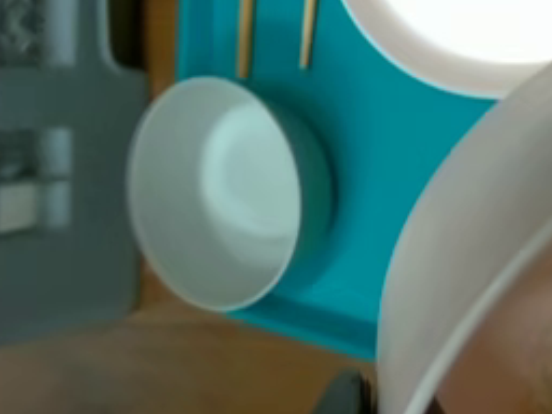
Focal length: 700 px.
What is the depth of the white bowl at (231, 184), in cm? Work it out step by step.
Real size ≈ 11.3 cm
Opposite edges: (149, 111), (289, 263)
Apparent size = √((289 − 149)² + (263 − 111)²) = 207 px
Depth = focal length × real size / apparent size = 700 × 11.3 / 207 = 38.2 cm
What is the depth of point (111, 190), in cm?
44.1
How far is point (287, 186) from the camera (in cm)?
38.5
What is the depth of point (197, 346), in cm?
44.5
